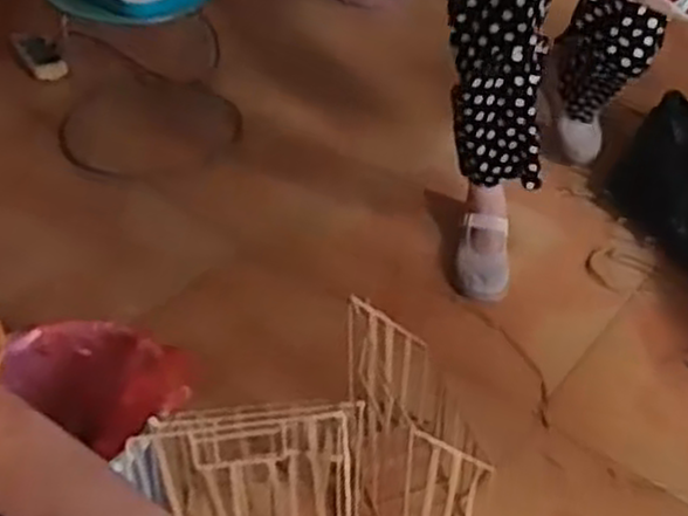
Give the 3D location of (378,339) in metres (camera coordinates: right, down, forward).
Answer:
(0.048, 0.102, 1.123)

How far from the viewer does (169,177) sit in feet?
5.696

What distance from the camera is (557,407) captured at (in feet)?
4.287

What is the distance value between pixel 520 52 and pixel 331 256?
1.742 ft

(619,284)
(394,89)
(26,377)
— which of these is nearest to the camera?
(26,377)

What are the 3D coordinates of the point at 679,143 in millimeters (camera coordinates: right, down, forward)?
(655, -223, 1620)

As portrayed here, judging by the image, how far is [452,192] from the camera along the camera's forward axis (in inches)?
62.96

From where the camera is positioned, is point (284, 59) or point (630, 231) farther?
point (284, 59)

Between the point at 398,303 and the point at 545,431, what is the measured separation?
0.344m

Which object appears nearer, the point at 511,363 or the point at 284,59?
the point at 511,363

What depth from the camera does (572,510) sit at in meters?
1.160

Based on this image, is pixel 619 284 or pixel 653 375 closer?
pixel 653 375

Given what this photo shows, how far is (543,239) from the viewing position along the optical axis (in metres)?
1.549

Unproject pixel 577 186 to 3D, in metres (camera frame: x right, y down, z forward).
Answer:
(0.454, -0.137, 1.647)

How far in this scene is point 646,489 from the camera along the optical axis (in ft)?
3.996

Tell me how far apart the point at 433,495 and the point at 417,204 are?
26.31 inches

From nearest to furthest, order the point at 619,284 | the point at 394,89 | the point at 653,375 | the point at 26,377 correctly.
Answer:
the point at 26,377 < the point at 653,375 < the point at 619,284 < the point at 394,89

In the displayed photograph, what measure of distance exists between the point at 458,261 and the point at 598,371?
311mm

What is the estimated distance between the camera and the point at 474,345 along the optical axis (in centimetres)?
142.7

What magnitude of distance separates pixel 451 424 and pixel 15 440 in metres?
0.533

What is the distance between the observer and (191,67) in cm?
189.2

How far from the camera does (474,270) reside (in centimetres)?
145.9

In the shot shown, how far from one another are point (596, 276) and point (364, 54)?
0.745 metres
